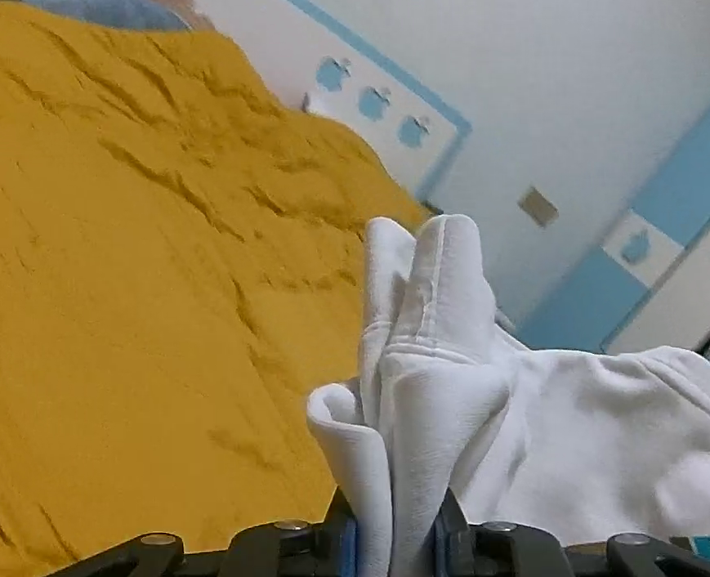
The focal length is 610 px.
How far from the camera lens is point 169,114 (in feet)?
4.103

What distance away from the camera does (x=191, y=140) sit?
4.219 feet

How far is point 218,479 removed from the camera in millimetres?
483

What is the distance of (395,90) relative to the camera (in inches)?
77.40

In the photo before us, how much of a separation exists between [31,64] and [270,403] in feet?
2.561

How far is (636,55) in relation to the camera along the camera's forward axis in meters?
2.081

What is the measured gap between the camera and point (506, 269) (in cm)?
243.0

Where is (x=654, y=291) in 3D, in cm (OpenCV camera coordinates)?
(110.8, -0.9, 208.4)

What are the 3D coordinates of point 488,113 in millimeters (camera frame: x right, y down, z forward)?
(469, -637, 2104)

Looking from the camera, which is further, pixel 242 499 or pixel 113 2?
pixel 113 2

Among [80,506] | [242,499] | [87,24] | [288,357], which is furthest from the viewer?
[87,24]

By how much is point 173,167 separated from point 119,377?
0.666 m

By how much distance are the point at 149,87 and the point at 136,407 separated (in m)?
0.966

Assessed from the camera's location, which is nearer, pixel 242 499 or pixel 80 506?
pixel 80 506

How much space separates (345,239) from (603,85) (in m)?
1.450

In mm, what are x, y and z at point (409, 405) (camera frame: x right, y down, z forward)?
(12, 27, 137)

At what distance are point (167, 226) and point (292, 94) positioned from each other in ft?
3.704

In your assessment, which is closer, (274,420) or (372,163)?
(274,420)

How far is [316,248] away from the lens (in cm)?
113.1

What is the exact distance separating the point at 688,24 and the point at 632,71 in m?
0.340

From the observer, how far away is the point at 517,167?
223.2cm

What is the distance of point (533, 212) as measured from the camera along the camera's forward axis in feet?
7.660

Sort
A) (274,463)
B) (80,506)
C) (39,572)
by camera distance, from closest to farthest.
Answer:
(39,572), (80,506), (274,463)
